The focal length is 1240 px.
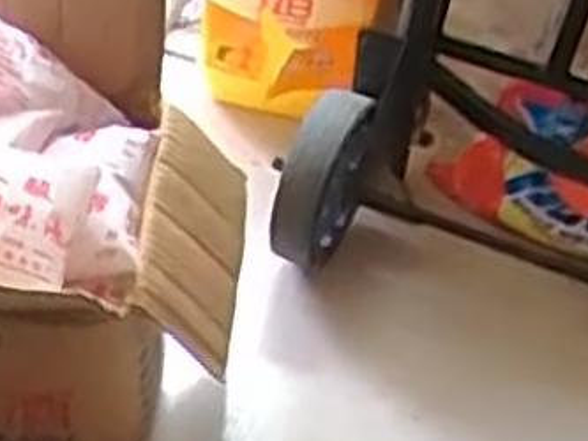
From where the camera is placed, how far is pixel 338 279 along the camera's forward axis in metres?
1.031

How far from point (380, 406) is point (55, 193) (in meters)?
0.314

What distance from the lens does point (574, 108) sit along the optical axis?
95.8 centimetres

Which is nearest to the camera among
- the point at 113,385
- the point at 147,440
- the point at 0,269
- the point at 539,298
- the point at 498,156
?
the point at 0,269

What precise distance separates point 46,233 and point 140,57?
0.714 ft

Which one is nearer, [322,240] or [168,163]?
[168,163]

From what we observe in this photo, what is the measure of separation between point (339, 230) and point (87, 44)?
0.250 m

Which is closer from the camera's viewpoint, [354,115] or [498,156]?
[354,115]

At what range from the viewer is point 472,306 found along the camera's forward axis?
97.7 centimetres

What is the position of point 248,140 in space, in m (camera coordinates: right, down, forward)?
(-0.041, -0.070, 1.097)

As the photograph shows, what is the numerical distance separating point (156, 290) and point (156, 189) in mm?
85

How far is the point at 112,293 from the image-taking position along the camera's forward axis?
2.405ft

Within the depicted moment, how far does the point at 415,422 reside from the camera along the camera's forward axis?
2.953 feet

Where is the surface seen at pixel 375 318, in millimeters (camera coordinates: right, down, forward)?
(65, 80, 1030)

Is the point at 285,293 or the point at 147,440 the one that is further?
the point at 285,293

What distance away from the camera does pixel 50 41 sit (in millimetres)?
839

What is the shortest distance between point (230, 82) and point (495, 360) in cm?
33.0

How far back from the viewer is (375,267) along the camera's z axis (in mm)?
1002

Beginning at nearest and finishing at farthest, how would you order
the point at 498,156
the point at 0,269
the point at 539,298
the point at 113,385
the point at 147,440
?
the point at 0,269 → the point at 113,385 → the point at 147,440 → the point at 539,298 → the point at 498,156

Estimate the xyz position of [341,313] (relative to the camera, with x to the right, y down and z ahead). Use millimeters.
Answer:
(38, 76, 1031)

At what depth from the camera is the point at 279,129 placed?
109.2 centimetres

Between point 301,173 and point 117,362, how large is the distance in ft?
0.727

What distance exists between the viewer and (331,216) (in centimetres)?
95.6
